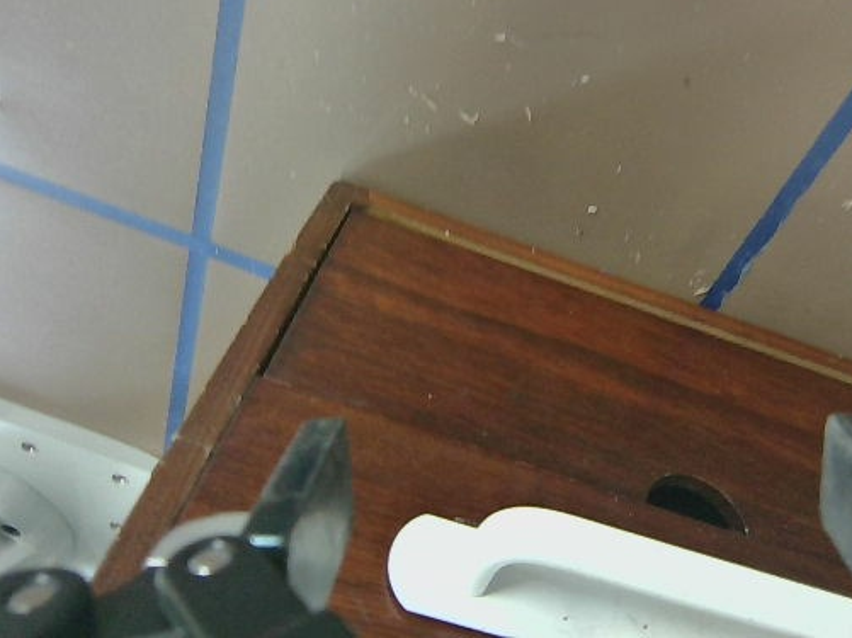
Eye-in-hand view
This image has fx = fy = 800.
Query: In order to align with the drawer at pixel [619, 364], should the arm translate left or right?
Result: Right
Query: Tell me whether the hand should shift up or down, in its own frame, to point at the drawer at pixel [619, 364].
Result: Down
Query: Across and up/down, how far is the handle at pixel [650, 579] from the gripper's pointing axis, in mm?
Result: 22 millimeters to the right / 75 millimeters down
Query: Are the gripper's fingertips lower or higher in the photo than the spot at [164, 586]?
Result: Higher
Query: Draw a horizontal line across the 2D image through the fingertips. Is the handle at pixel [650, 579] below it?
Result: Yes
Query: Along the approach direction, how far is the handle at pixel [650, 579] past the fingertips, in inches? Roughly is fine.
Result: Approximately 2 inches
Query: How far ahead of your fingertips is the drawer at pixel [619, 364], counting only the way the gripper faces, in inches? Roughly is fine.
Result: Approximately 6 inches
